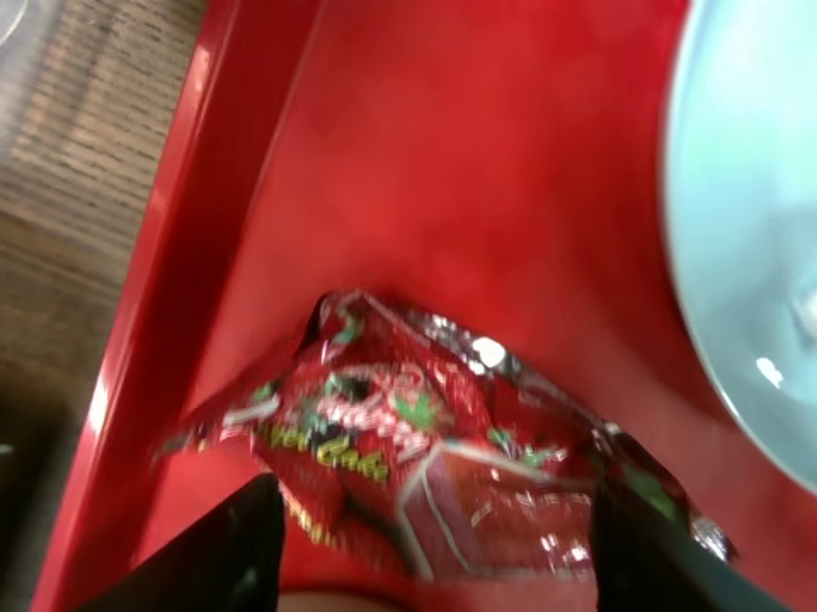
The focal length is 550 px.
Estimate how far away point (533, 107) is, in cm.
11.9
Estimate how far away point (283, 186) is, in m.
0.118
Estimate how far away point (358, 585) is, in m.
0.144
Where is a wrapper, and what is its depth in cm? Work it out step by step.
Pixel: (438, 458)
Edge pixels: (403, 573), (529, 367)
Size in pixels = √((529 - 403)² + (573 - 367)²) = 241 px
True size ≈ 5.3 cm
Depth = focal length · true size / size in pixels = 550 · 5.3 / 241 = 12.1 cm
